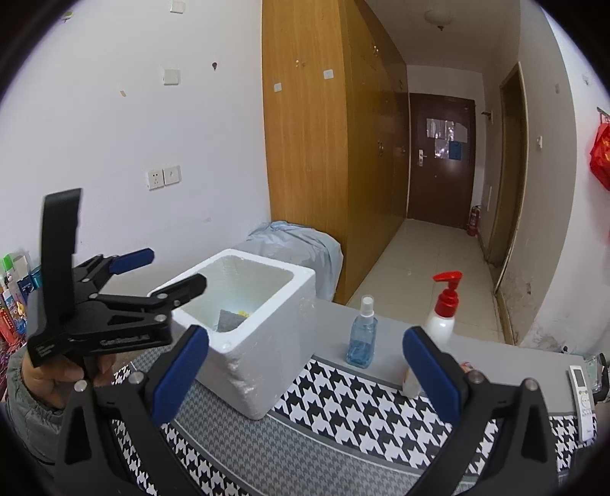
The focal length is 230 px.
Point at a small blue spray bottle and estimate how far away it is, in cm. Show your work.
Position in the image: (362, 336)
Edge pixels: (350, 329), (376, 334)
Size in the image = sqrt((376 - 350)**2 + (334 - 329)**2) = 26 px
Real size ~ 3.9 cm
Depth = focal length * real size / size in the image = 230 * 3.9 / 26 = 34.5 cm
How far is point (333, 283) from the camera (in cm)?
141.2
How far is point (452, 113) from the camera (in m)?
2.396
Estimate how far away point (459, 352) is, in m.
0.337
